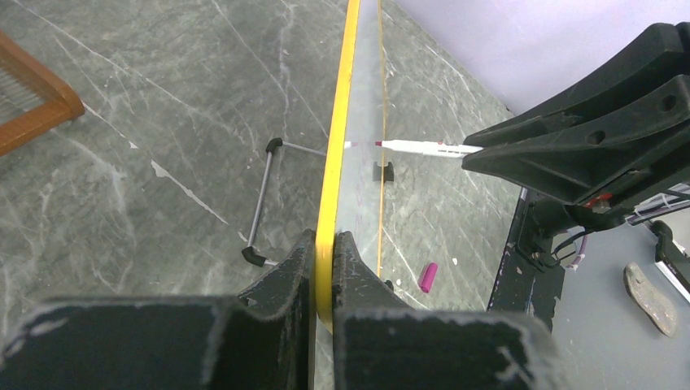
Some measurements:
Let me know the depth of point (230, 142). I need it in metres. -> That's 0.404m.
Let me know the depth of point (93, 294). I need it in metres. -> That's 0.287m.
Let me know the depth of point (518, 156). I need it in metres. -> That's 0.227m.
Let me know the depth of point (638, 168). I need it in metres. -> That's 0.195m.
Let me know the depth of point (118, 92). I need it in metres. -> That's 0.367m.
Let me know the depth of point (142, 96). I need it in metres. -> That's 0.378m.
